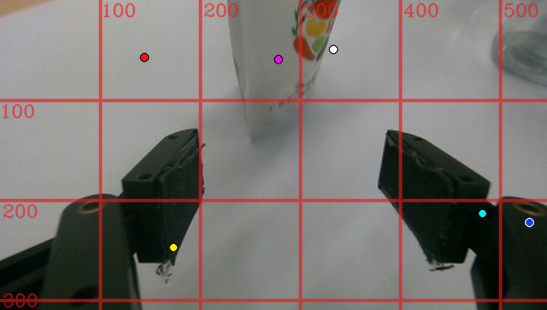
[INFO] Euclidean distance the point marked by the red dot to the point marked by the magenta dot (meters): 0.13
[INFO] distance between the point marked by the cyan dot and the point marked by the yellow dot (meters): 0.08
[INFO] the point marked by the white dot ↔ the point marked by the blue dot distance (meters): 0.19
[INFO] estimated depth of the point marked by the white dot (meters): 0.23
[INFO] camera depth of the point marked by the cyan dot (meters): 0.07
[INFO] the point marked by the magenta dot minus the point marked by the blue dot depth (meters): 0.08
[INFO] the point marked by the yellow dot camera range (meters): 0.08
